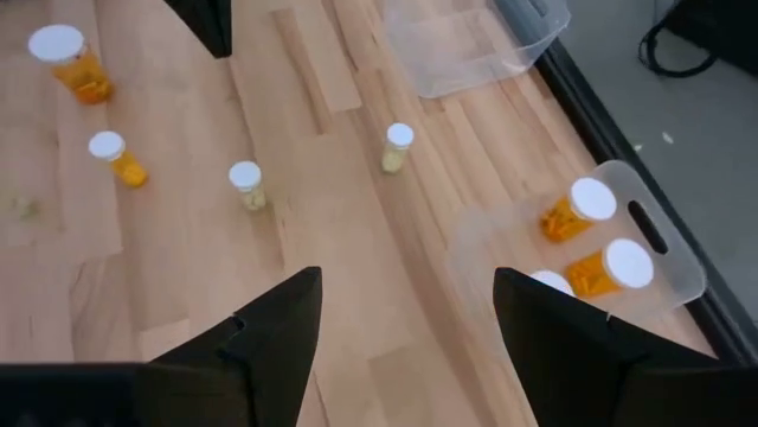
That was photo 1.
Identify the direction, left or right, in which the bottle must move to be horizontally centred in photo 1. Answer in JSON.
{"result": "right"}
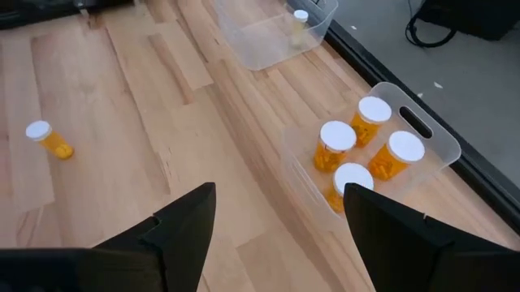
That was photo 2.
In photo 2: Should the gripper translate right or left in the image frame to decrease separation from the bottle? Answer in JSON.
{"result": "left"}
